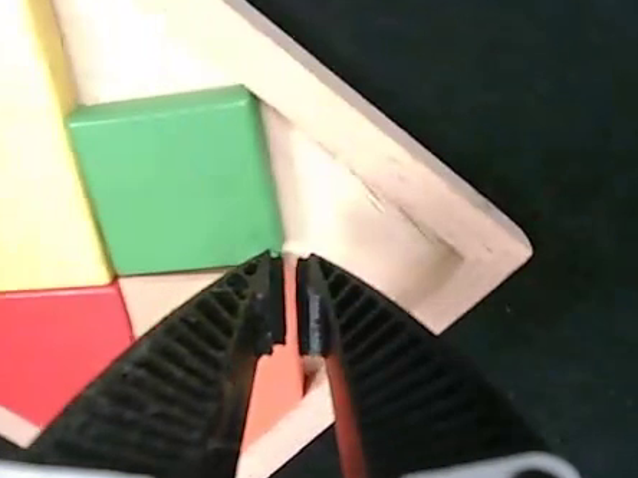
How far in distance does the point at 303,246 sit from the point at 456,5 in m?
0.06

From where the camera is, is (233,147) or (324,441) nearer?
(233,147)

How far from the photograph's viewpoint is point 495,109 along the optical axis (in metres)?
0.13

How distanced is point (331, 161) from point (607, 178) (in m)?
0.06

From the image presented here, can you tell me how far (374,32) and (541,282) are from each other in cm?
6.9

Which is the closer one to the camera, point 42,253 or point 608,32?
point 608,32

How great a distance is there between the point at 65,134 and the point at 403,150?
0.220 ft

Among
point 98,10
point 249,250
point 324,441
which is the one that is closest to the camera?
point 98,10

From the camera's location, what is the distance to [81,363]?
0.524 ft

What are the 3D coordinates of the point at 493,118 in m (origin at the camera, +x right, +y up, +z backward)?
(0.035, 0.024, -0.130)

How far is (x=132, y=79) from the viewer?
127mm

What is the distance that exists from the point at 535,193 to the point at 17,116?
0.11m

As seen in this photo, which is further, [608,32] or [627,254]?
[627,254]

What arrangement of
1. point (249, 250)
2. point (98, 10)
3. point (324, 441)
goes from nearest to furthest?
point (98, 10), point (249, 250), point (324, 441)

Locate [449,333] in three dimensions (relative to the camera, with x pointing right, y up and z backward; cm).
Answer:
(3.1, -2.3, -15.8)

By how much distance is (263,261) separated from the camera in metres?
0.13

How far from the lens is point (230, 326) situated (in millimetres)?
111

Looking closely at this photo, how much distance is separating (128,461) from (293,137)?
70mm

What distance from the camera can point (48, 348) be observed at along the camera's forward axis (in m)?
0.16

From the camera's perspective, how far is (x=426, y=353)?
0.342 feet

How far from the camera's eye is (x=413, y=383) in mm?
98

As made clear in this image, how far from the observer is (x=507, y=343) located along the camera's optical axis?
15.9cm

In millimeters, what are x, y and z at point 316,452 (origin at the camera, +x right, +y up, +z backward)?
(-1, -57, -179)
